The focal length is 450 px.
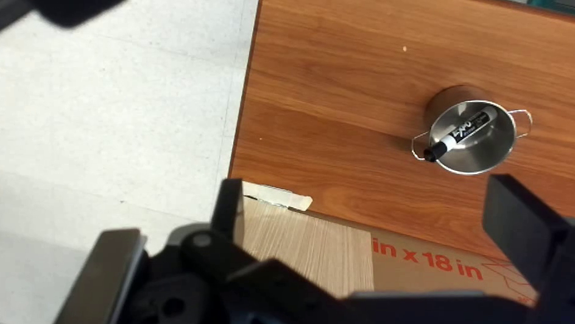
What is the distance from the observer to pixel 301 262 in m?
0.58

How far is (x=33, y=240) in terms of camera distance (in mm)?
1976

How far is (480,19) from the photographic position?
52.7 cm

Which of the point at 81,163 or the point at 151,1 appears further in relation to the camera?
the point at 81,163

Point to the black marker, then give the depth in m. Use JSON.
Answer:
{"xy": [465, 129], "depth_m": 0.567}

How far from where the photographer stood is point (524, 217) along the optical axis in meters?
0.14

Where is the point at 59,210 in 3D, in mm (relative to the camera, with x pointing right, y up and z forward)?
(-948, -202, 1874)

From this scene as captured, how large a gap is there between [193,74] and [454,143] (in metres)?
1.11

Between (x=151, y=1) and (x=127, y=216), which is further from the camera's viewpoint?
(x=127, y=216)

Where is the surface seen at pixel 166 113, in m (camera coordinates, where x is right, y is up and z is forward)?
(-0.430, 0.174, 1.584)

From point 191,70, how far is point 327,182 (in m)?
0.98

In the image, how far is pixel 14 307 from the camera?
219.6cm

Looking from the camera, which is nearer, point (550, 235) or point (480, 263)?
point (550, 235)

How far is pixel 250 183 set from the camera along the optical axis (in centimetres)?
68.0

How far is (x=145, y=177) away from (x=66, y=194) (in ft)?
1.22

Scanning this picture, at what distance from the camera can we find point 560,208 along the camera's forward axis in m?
0.62

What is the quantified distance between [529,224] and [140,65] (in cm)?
153.4

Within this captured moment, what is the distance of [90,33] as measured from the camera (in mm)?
1488
